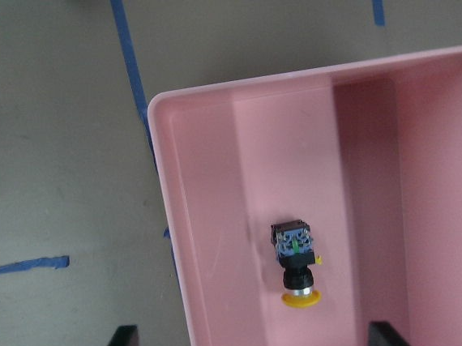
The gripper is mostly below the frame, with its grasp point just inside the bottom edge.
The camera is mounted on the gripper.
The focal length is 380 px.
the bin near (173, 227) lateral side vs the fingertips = Left.
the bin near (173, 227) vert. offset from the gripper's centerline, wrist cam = Up: 1 in.
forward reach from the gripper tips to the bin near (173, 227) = 4 in.
